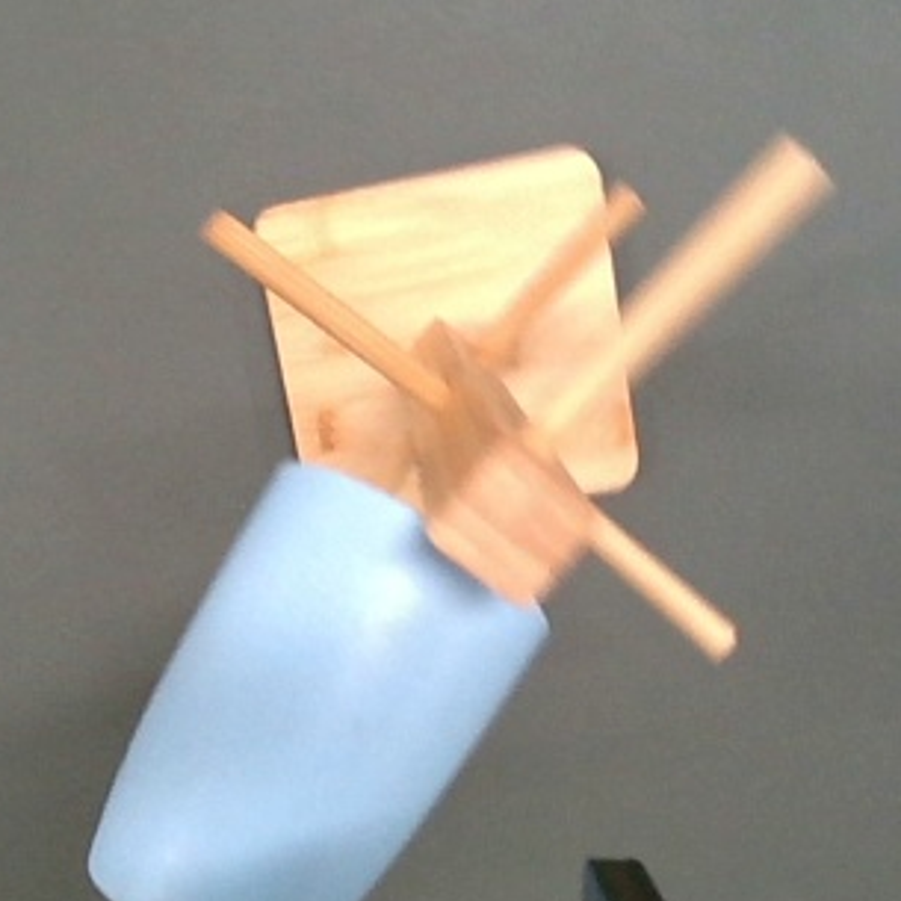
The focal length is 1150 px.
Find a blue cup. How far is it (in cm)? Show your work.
Pixel: (341, 669)
Endpoints: (176, 653), (424, 814)
Apparent size = sqrt((424 - 176)**2 + (814 - 653)**2) = 296 px
Real size ~ 6.6 cm
Distance from the camera = focal length * real size / apparent size = 1150 * 6.6 / 296 = 25.6 cm
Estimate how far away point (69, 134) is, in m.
0.538
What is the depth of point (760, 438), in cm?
55.0
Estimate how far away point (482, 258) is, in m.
0.528
